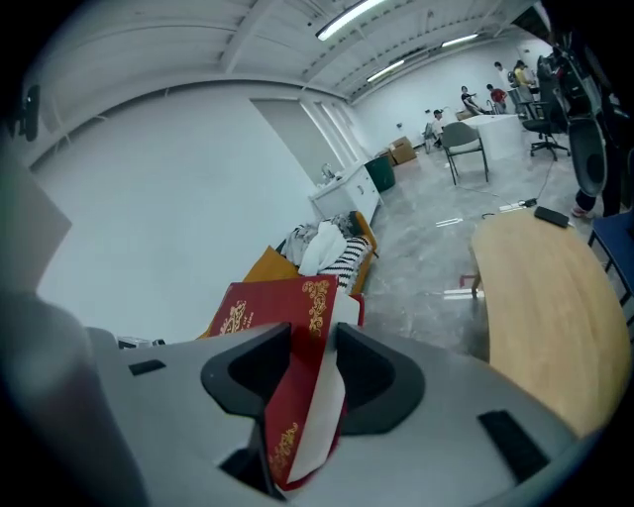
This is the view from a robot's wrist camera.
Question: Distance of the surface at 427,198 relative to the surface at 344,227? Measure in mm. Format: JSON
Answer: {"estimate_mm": 1367}

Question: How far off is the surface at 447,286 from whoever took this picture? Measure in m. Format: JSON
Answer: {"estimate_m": 0.790}

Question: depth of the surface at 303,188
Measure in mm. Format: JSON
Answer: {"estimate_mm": 1752}

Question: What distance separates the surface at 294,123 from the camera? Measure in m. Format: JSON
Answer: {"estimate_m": 2.128}

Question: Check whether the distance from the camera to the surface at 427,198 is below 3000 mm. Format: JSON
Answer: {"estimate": true}

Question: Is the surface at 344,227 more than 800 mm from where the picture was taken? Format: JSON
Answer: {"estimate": true}

